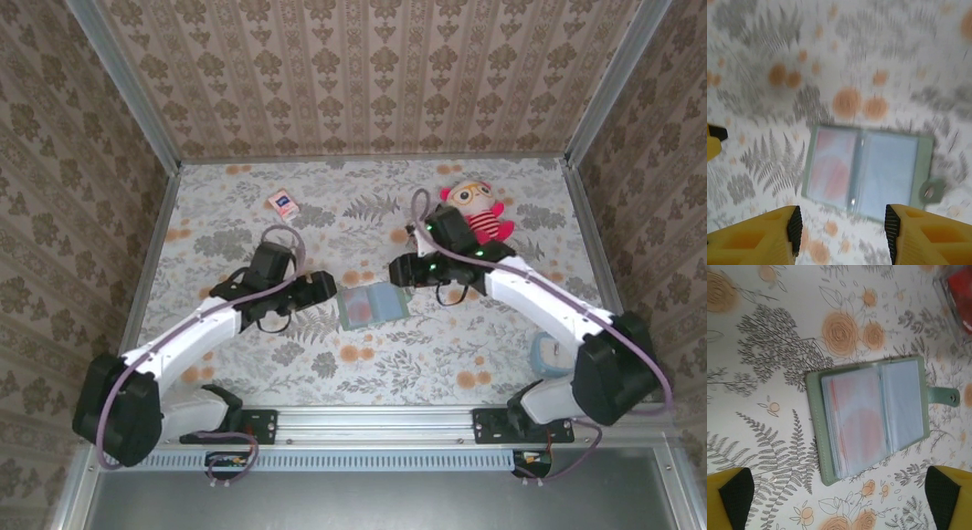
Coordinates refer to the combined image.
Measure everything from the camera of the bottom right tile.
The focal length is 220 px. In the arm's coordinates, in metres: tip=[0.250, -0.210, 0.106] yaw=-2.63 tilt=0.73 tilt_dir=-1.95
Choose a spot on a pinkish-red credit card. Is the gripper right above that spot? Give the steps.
Pinkish-red credit card: at (856, 426)
Where the gripper would land: (771, 440)
Gap right in the picture ≈ 0.076 m
Gap up in the picture ≈ 0.005 m
Picture right, in the arm's axes = (cos(yaw), sin(yaw)) = (cos(-2.63), sin(-2.63)) = (-0.872, -0.490)
Picture up, in the arm's axes = (-sin(yaw), cos(yaw)) = (0.490, -0.872)
Move = gap right * picture right + gap up * picture up = 0.076 * (-0.872, -0.490) + 0.005 * (0.490, -0.872) = (-0.064, -0.042) m
Goal = tip + move = (0.250, -0.210) + (-0.064, -0.042) = (0.186, -0.252) m
Length of the move = sqrt((-0.064)^2 + (-0.042)^2) = 0.077 m
Lined up (within 0.02 m)? 0.077 >= 0.02, so no
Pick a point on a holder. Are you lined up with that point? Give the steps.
Holder: at (871, 422)
Where the gripper would land: (771, 440)
Gap right in the picture ≈ 0.097 m
Gap up in the picture ≈ 0.007 m
Picture right, in the arm's axes = (cos(yaw), sin(yaw)) = (cos(-2.63), sin(-2.63)) = (-0.872, -0.490)
Picture up, in the arm's axes = (-sin(yaw), cos(yaw)) = (0.490, -0.872)
Move = gap right * picture right + gap up * picture up = 0.097 * (-0.872, -0.490) + 0.007 * (0.490, -0.872) = (-0.081, -0.054) m
Goal = tip + move = (0.250, -0.210) + (-0.081, -0.054) = (0.169, -0.264) m
Length of the move = sqrt((-0.081)^2 + (-0.054)^2) = 0.097 m
Lined up (within 0.02 m)? 0.097 >= 0.02, so no
